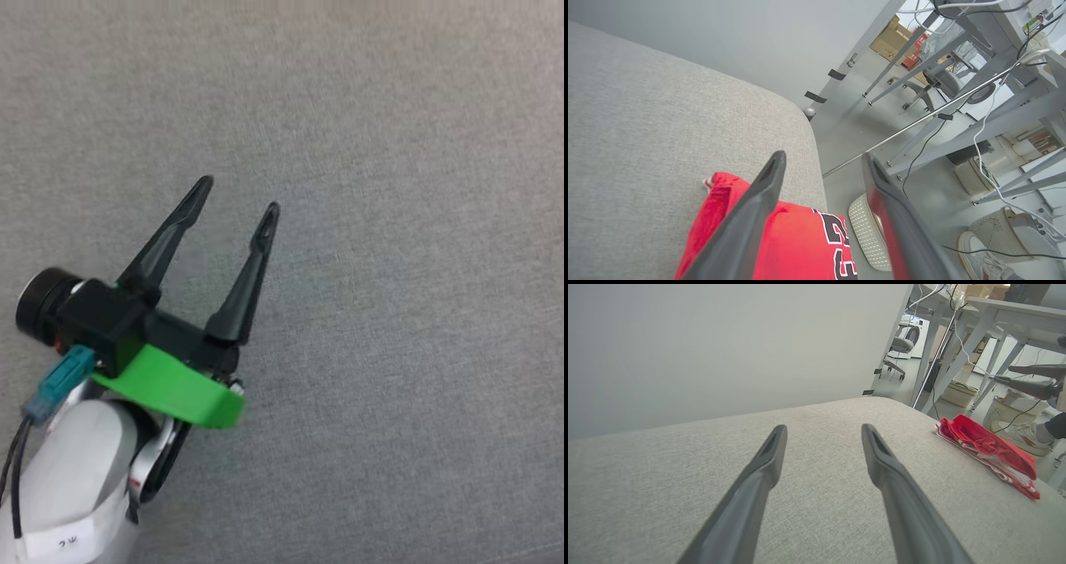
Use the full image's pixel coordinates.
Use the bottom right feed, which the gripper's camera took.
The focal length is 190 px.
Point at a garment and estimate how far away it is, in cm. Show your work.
Position in the image: (991, 450)
Edge pixels: (985, 464), (1002, 438)
Apparent size = sqrt((1002 - 985)**2 + (464 - 438)**2) = 31 px
Physical size ~ 5.4 cm
Distance from the camera = focal length * physical size / apparent size = 190 * 5.4 / 31 = 33.1 cm
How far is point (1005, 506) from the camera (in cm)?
25.3
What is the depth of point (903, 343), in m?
2.06
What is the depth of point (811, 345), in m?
0.55
